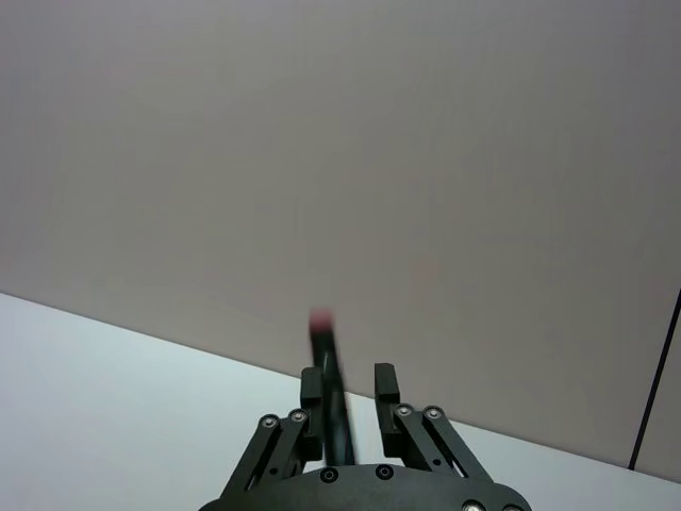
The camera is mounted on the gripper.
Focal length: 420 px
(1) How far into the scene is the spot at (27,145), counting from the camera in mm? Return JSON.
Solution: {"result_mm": 602}
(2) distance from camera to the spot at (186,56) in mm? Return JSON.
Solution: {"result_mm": 476}
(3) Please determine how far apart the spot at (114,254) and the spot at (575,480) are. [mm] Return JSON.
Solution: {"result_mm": 605}
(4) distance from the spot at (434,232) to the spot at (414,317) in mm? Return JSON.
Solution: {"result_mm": 94}
